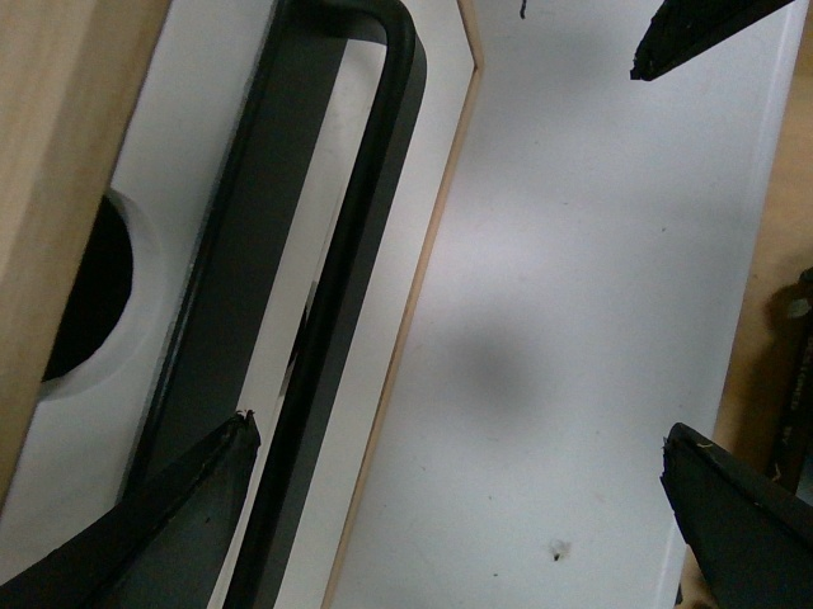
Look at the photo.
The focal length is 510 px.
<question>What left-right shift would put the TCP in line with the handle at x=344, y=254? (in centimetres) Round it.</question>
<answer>Left: 2cm.</answer>
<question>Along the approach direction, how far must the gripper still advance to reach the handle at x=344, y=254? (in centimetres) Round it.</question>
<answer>Around 3cm.</answer>
